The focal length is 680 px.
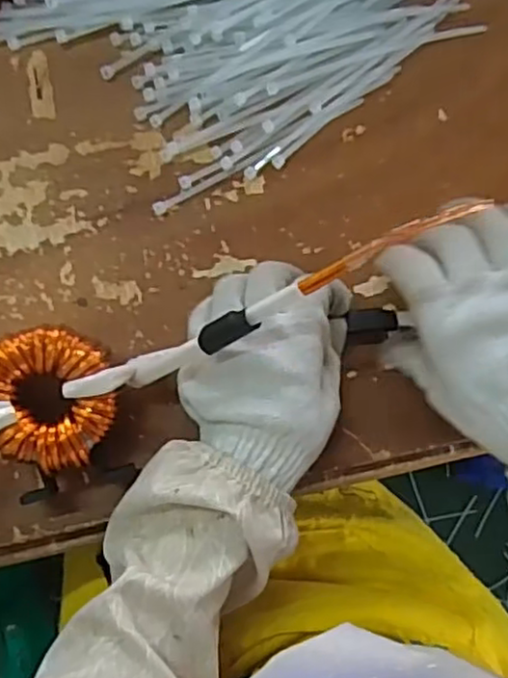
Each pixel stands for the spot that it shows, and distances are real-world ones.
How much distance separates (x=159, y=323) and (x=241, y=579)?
0.535ft

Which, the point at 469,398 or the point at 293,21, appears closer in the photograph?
the point at 469,398

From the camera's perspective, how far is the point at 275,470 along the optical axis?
14.15 inches

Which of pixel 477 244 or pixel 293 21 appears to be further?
pixel 293 21

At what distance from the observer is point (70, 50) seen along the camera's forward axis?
0.446 m

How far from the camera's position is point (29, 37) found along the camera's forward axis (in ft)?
1.467

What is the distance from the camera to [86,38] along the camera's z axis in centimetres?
44.8

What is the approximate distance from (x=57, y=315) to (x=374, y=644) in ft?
0.873

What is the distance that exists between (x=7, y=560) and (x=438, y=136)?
1.252 feet

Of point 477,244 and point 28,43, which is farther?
point 28,43

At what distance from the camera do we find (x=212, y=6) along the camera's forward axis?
44.0 centimetres

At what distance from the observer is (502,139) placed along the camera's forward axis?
0.448m

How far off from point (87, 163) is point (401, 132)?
7.77 inches

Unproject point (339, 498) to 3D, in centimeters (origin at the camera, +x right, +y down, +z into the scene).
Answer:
(7.3, 13.7, 56.2)

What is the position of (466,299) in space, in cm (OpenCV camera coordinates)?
(10.8, -2.0, 34.3)

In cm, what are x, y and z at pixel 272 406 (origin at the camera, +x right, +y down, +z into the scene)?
(1.0, 3.7, 35.7)

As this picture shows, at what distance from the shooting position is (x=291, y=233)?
0.434 meters

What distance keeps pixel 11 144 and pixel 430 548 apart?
426mm

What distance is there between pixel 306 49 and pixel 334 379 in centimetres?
20.8

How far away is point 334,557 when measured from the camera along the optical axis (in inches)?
19.66

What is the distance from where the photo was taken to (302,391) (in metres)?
0.360
